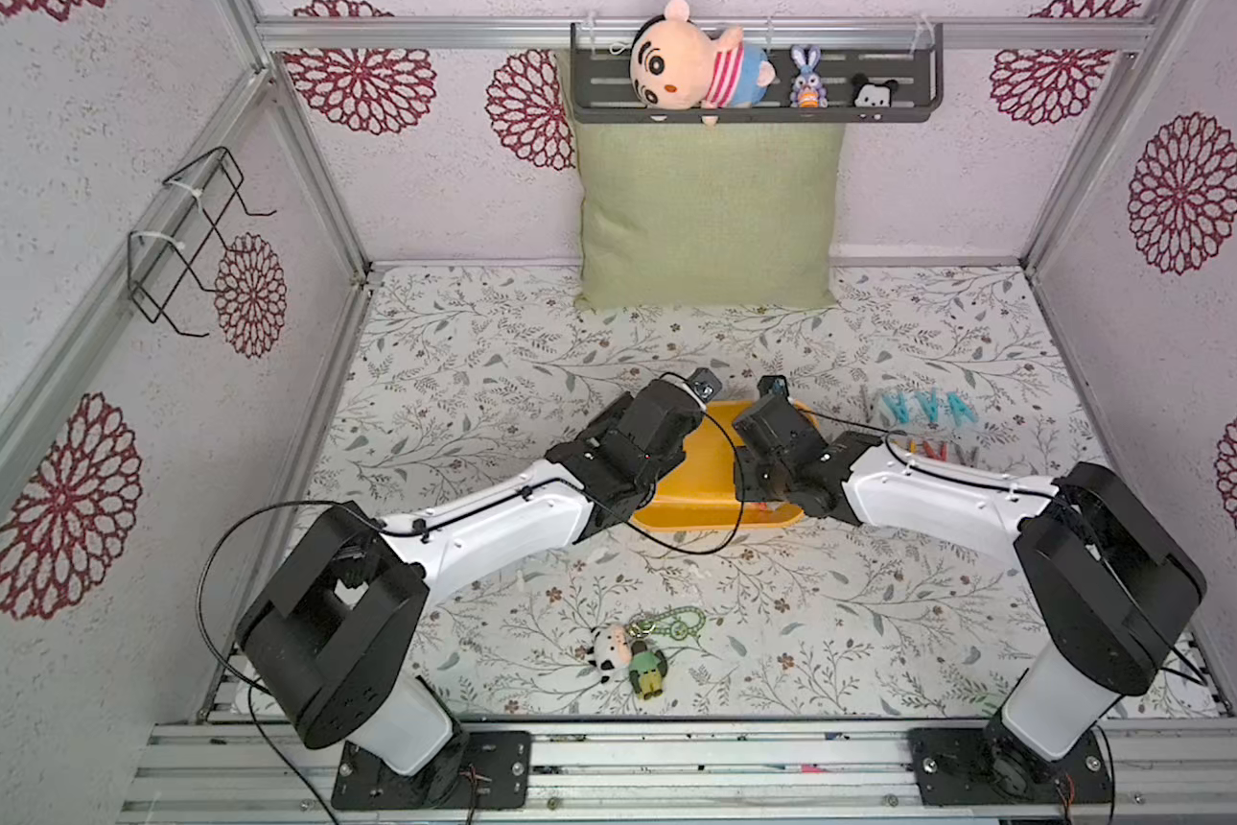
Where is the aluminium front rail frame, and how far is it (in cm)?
(1178, 768), 77.1 cm
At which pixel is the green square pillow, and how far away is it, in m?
(680, 214), 1.031 m
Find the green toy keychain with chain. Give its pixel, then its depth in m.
(648, 666), 0.808 m
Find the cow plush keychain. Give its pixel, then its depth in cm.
(608, 651), 81.5 cm
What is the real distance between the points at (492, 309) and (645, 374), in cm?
28.6
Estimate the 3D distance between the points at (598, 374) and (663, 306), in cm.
17.1
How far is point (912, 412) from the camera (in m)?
1.05
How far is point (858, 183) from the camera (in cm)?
118.6
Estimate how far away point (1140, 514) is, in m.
0.49
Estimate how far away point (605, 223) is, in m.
1.08
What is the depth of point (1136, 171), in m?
1.03
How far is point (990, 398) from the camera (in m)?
1.06
